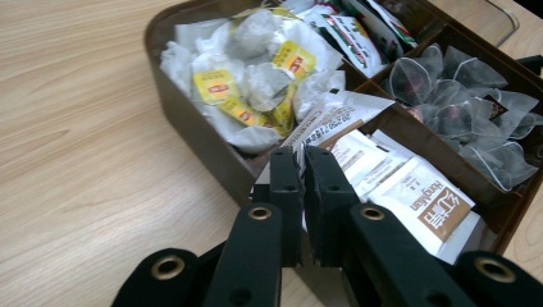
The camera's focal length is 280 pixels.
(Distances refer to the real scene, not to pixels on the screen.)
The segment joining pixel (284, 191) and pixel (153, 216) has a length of 5.5 inches.
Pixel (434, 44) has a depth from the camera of 10.5 inches.
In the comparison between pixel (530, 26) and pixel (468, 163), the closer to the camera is pixel (468, 163).
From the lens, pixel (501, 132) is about 8.7 inches away.
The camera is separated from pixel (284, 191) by 3.1 inches.
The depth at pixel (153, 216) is 7.4 inches.
